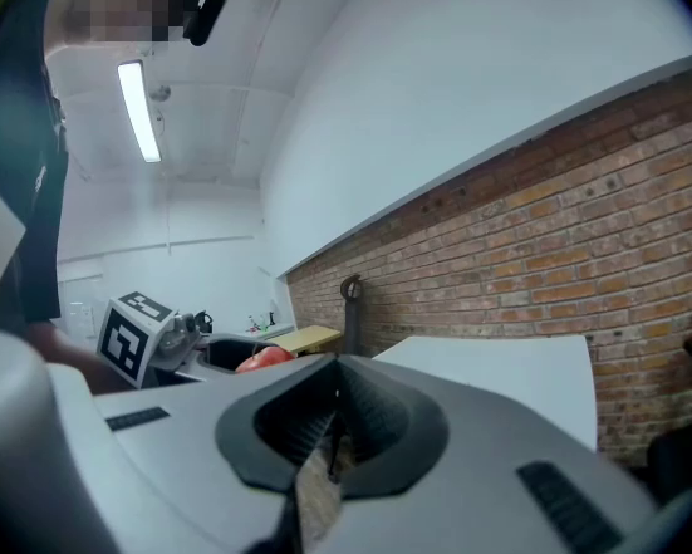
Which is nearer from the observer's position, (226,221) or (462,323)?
(462,323)

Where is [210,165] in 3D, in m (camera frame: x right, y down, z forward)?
(-1.883, -1.515, 2.045)

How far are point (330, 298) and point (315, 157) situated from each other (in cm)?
115.2

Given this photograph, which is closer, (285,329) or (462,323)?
(462,323)

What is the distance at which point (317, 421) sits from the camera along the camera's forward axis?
0.283 ft

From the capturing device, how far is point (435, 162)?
592 millimetres

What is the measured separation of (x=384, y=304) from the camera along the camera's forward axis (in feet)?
3.764

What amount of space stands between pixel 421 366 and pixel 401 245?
1.946 ft

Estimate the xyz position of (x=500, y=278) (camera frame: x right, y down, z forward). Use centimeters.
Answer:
(58.5, 1.2, 60.5)

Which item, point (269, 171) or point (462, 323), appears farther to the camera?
point (269, 171)

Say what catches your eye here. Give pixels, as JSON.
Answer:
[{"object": "brick wall", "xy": [553, 246]}]

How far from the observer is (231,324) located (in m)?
2.180

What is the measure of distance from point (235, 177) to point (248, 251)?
122.0 centimetres

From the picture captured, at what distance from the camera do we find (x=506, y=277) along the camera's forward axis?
0.585 meters

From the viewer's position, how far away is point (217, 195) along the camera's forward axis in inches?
92.15

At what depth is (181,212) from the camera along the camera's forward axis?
204.4 cm

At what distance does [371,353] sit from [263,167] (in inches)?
110.07

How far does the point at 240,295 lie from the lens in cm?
231.7
